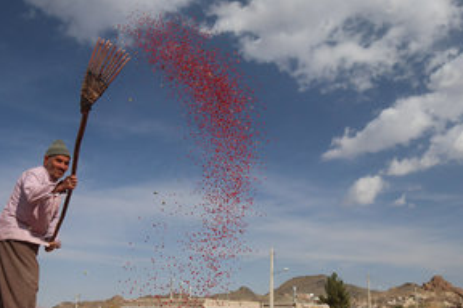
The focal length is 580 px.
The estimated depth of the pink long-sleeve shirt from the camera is 461 centimeters.
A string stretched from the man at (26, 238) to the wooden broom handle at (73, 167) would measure 68 centimeters.
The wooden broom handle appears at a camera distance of 476 centimeters.
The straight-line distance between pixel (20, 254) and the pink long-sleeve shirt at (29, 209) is 36 centimeters.
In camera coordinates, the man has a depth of 458 centimeters.
